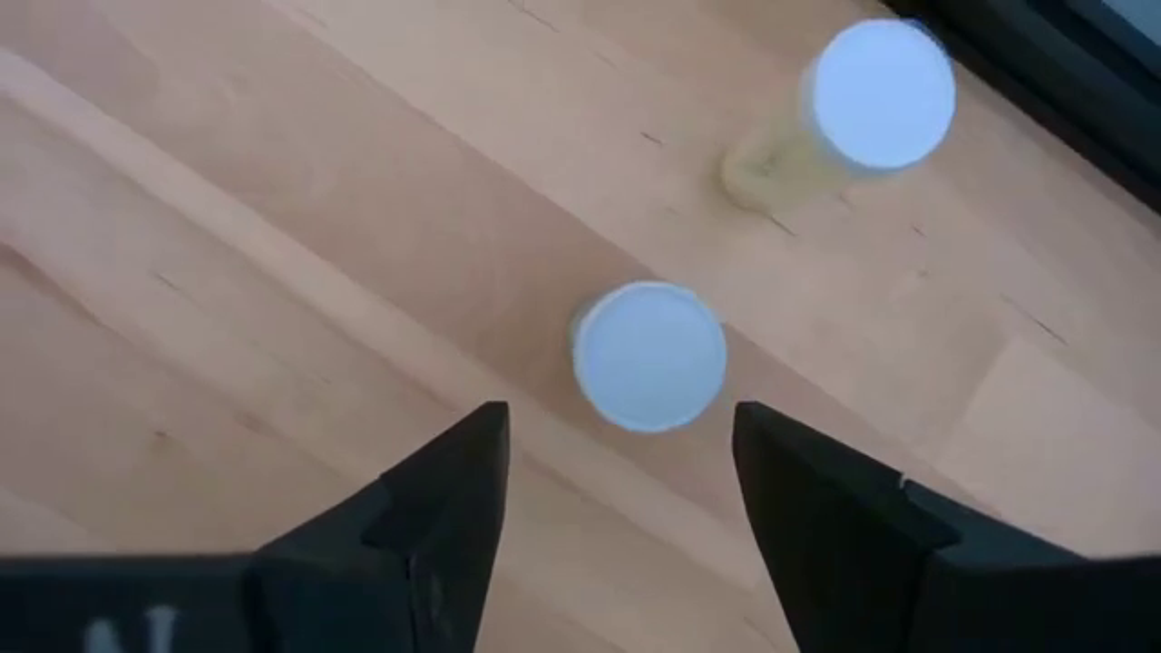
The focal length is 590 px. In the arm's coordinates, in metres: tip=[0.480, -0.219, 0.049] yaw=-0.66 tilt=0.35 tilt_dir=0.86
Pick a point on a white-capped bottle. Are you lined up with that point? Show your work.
White-capped bottle: pixel (648, 356)
Going straight down, the gripper lands at: (635, 426)
Error right in the image: about 0.002 m
Error up in the image: about 0.014 m
Image right, in the arm's axes = (cos(yaw), sin(yaw)) = (cos(-0.66), sin(-0.66)) = (0.790, -0.613)
Image up, in the arm's axes = (-sin(yaw), cos(yaw)) = (0.613, 0.790)
Move = error right * image right + error up * image up = 0.002 * (0.790, -0.613) + 0.014 * (0.613, 0.790) = (0.010, 0.010) m
Target = tip + move = (0.480, -0.219) + (0.010, 0.010) = (0.490, -0.209) m
Distance to move = sqrt(0.010^2 + 0.010^2) = 0.014 m
Lined up (within 0.02 m)? 0.014 < 0.02, so yes
